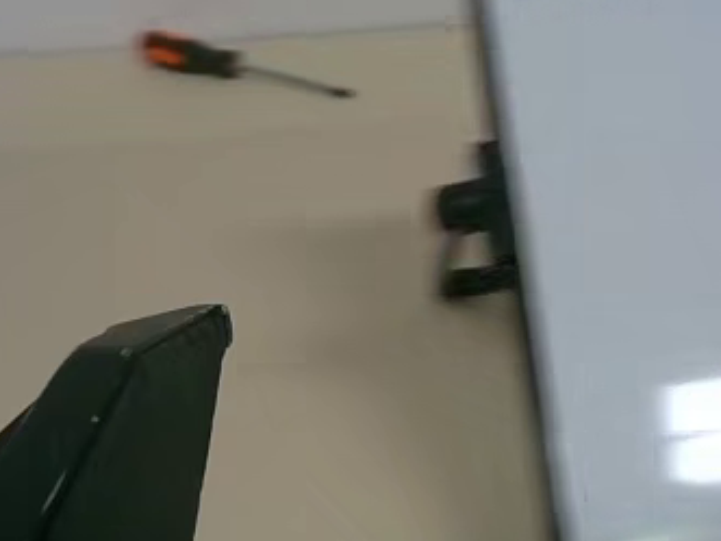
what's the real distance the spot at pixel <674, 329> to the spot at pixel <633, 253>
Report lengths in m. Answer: It comes to 0.02 m.
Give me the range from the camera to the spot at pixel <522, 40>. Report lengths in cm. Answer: About 24 cm from the camera.
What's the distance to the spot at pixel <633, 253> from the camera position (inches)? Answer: 8 in or so.
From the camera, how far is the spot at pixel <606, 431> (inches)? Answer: The depth is 8 in.
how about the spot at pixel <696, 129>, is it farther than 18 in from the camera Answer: No
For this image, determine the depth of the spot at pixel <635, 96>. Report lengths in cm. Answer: I'd say 23 cm.
